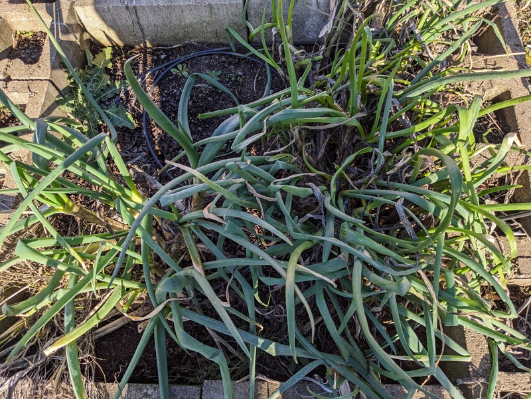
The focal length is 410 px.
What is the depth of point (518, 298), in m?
0.912
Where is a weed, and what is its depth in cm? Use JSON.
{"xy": [98, 94], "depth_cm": 105.6}
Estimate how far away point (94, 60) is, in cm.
108.3
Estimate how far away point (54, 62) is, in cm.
101.3
